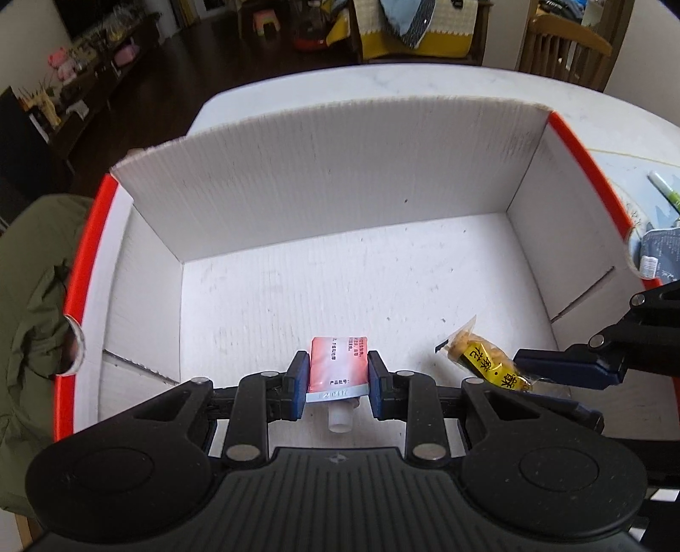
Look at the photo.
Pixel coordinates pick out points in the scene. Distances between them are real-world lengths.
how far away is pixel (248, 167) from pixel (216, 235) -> 67 millimeters.
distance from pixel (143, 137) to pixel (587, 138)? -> 2121 millimeters.
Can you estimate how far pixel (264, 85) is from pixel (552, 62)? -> 1157 millimeters.
